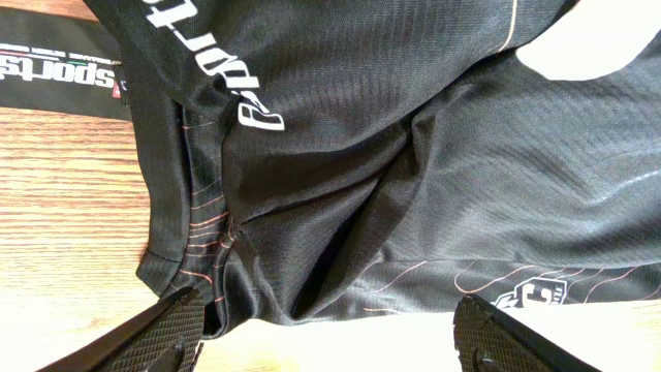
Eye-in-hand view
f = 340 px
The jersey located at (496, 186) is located 7.4 centimeters from the end effector's fingertips.
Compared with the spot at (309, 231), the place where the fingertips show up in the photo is lower.
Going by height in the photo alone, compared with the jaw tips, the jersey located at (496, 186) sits higher.
